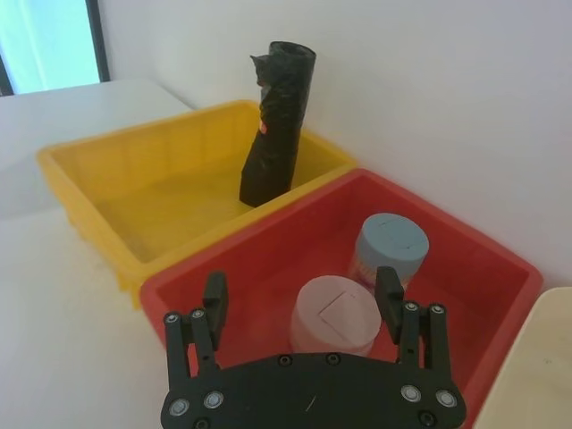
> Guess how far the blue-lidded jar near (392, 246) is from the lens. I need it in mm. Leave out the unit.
237
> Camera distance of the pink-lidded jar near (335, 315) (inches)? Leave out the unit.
7.5
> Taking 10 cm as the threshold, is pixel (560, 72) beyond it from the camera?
Yes.
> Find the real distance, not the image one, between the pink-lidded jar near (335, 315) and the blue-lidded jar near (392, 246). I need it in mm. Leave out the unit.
73
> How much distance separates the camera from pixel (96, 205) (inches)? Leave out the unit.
13.7
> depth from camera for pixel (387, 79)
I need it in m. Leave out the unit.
0.301
